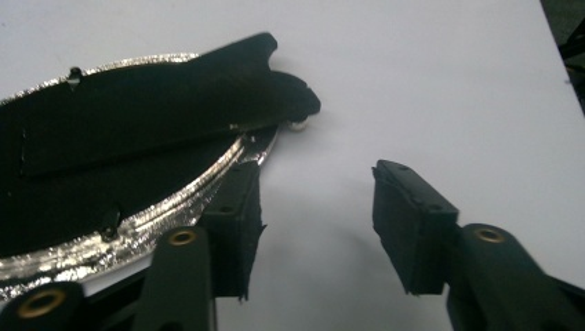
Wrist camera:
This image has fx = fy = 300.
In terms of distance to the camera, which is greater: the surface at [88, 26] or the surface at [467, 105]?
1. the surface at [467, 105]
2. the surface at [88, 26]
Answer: 2
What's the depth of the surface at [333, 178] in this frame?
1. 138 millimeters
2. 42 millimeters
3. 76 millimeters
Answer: 1
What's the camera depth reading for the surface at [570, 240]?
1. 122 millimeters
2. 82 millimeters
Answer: 1
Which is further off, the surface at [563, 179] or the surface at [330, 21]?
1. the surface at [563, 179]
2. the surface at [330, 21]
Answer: 2
